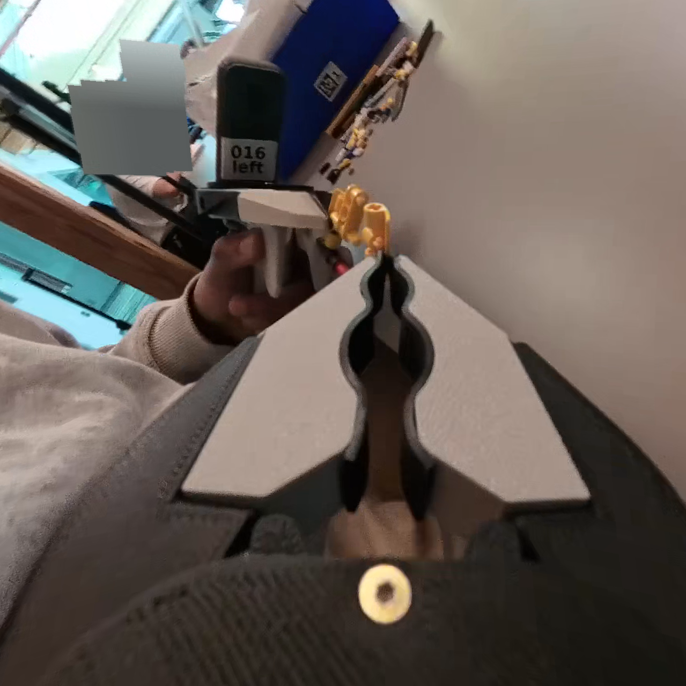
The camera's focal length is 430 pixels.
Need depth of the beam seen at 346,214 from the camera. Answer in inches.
~7.2in
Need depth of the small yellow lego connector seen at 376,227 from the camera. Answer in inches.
~5.8in
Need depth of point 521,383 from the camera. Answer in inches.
~3.2in
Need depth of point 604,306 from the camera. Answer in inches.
~5.9in
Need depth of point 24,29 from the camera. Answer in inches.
~193.7in
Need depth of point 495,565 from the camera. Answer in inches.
~2.1in
